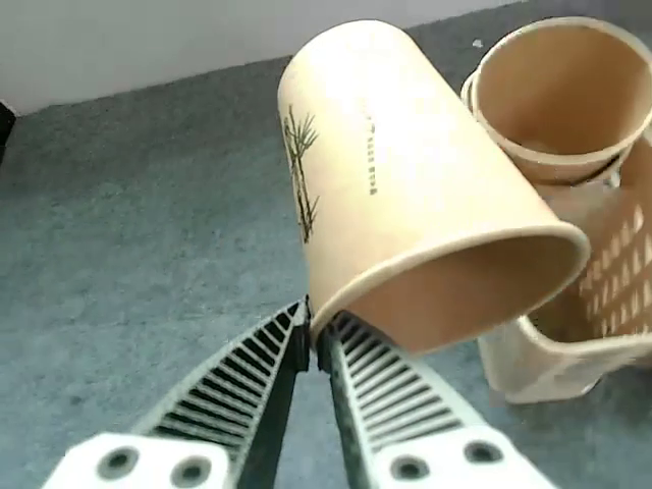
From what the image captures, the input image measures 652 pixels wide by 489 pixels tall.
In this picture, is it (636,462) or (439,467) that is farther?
(636,462)

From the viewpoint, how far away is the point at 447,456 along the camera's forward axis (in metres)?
0.073

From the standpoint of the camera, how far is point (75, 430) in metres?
0.377

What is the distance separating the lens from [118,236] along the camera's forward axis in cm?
44.4

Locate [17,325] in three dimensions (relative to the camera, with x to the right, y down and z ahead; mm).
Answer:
(-288, 76, 432)

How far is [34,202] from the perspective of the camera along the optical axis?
1.592 feet

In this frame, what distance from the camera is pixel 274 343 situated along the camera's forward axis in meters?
0.114

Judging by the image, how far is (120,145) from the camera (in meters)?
0.488

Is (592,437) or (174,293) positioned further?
(174,293)

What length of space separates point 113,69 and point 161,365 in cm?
35.0

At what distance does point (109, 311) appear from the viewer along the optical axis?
0.415 m

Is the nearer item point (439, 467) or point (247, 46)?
point (439, 467)

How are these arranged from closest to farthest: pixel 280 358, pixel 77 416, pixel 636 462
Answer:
pixel 280 358
pixel 636 462
pixel 77 416

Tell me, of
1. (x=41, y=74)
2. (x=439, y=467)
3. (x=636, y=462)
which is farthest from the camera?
(x=41, y=74)

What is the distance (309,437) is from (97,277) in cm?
24.8

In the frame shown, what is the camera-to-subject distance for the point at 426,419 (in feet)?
0.278

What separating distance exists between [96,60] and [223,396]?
0.545 m

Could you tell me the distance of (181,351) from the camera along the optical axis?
384 mm

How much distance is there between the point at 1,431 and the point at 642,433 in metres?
0.500

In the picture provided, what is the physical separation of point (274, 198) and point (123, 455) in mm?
354

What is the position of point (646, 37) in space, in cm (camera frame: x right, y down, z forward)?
(28.9, -18.6, 41.0)

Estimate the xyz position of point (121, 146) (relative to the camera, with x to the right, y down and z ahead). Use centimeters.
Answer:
(-21.4, -10.4, 48.8)

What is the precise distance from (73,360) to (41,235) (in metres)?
0.142
